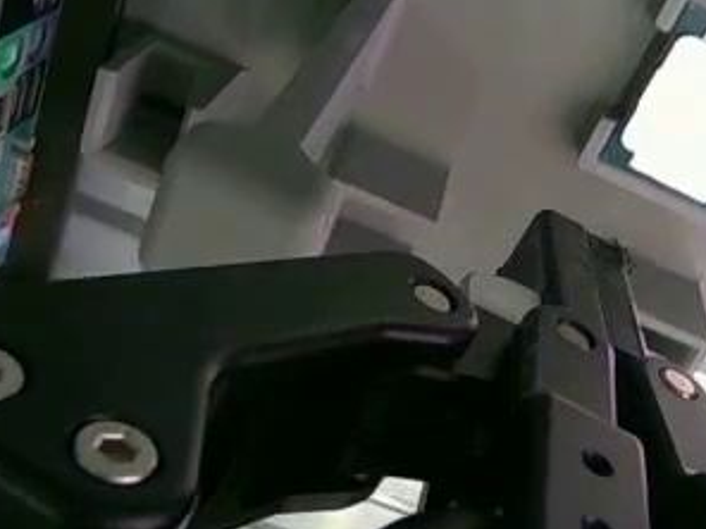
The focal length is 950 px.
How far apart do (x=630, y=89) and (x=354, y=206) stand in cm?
9.0

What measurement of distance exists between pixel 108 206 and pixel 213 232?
183 mm

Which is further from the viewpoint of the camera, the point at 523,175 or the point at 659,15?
the point at 523,175

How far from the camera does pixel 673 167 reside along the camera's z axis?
0.915ft

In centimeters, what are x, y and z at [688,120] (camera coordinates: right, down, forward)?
(9.9, -4.3, 26.9)

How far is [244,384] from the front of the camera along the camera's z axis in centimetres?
9.3

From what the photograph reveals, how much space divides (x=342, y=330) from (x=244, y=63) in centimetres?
21.7

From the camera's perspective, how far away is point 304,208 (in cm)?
16.9

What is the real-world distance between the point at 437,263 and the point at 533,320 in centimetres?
20.4

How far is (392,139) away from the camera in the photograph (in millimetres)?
306

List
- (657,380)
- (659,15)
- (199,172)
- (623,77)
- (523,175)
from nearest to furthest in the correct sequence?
(657,380)
(199,172)
(659,15)
(623,77)
(523,175)

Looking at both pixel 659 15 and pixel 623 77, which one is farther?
pixel 623 77

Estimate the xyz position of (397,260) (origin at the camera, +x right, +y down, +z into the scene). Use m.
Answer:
(0.006, 0.000, 0.117)

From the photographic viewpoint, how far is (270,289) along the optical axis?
10.2cm

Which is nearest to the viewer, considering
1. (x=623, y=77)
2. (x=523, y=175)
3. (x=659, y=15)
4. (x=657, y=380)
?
(x=657, y=380)

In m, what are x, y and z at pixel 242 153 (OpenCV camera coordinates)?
(-0.019, -0.019, 0.172)

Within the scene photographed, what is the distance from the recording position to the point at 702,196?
0.925 feet

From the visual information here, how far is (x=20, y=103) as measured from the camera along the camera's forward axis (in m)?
0.297

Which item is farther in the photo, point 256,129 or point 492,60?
point 492,60

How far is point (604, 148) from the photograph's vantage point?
0.926ft

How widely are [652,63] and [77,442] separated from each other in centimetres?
23.5

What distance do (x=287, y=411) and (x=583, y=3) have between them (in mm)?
210

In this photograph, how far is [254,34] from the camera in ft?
0.978
